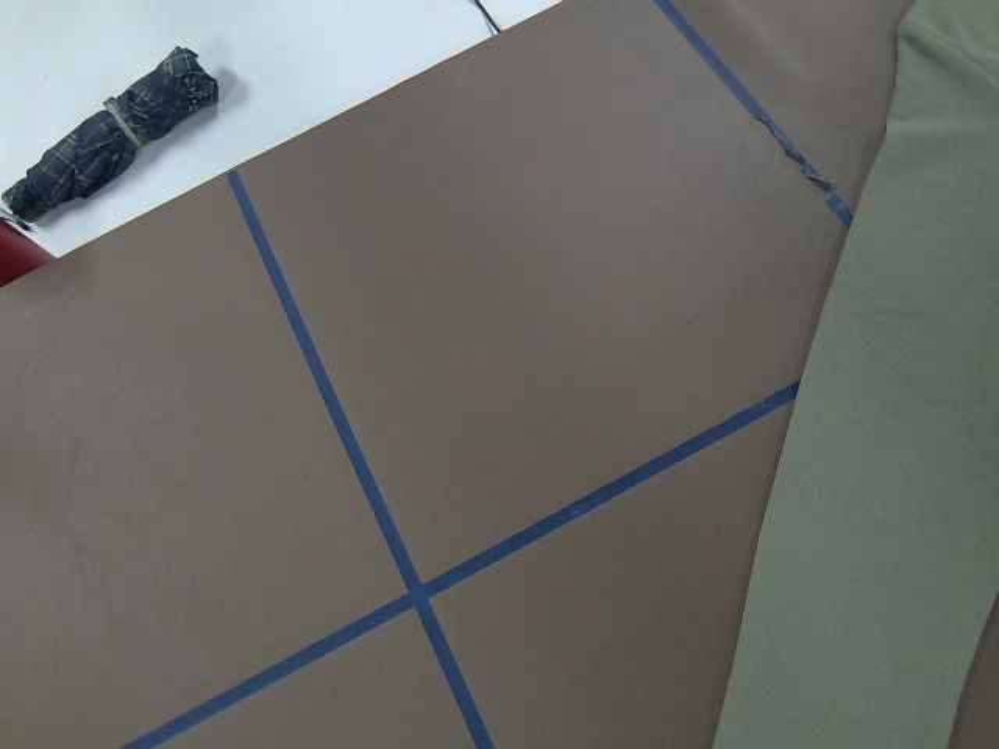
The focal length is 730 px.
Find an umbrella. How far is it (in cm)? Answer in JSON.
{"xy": [99, 149], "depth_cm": 73.8}
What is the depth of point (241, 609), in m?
0.497
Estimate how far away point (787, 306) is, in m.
0.519
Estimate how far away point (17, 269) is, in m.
0.652
